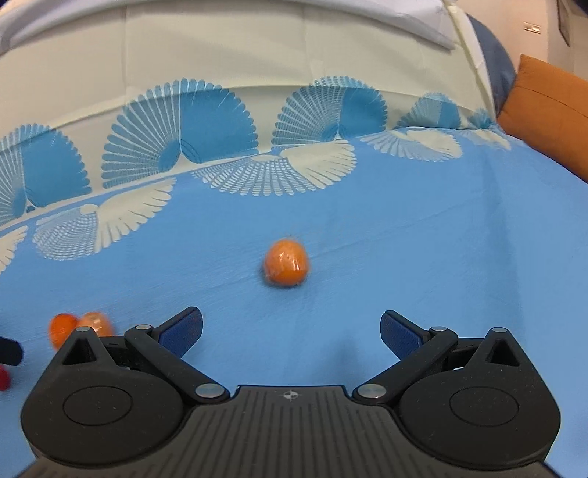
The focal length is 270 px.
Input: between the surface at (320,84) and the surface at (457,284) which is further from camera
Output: the surface at (320,84)
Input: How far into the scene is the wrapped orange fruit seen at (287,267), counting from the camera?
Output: 215 millimeters
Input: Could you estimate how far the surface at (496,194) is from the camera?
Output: 334 millimeters
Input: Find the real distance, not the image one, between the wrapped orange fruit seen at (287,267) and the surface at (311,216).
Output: 104 millimeters
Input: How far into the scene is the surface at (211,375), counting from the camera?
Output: 166 millimeters
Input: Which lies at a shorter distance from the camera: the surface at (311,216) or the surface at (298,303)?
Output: the surface at (298,303)
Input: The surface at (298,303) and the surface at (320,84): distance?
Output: 408 millimeters
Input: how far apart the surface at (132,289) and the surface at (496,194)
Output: 494 millimeters
